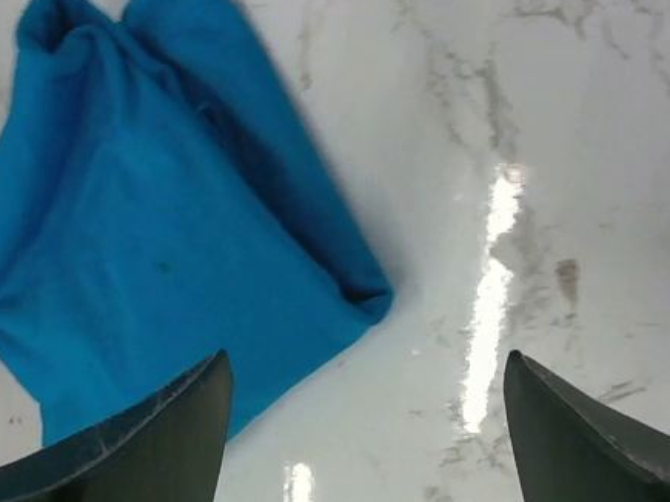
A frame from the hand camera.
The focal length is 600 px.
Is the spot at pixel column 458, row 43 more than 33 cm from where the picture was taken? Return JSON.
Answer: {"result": false}
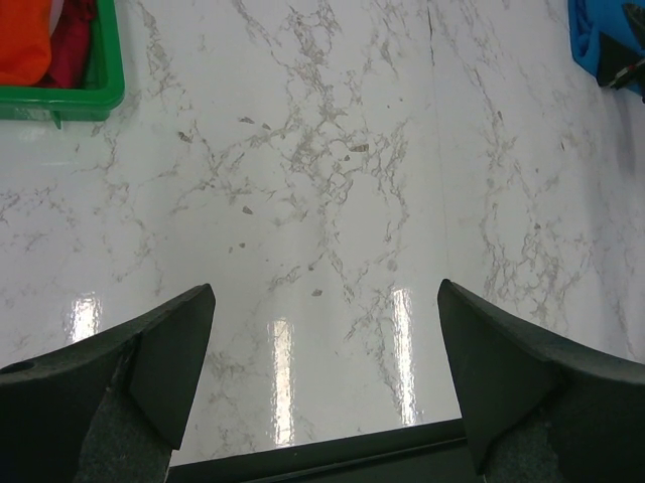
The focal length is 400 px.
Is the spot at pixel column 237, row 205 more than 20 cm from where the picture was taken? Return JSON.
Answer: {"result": true}
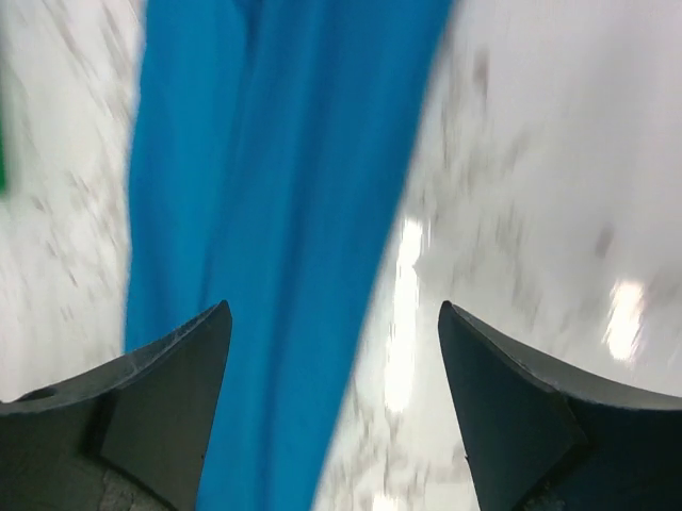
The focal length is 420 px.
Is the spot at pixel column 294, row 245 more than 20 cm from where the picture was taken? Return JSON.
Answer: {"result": true}
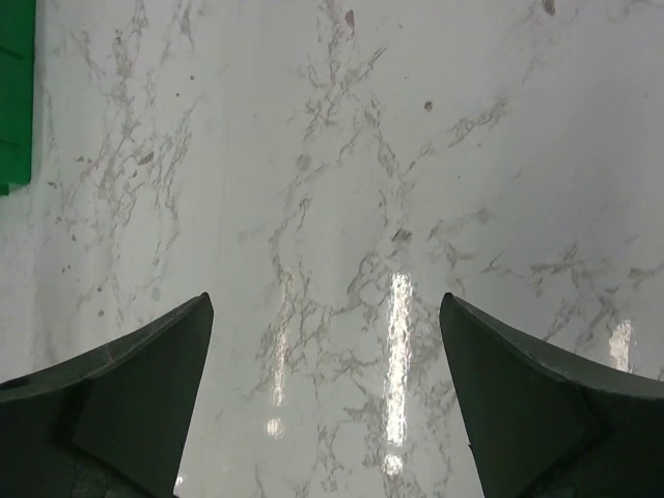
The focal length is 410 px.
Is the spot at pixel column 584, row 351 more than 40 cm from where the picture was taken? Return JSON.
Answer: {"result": false}
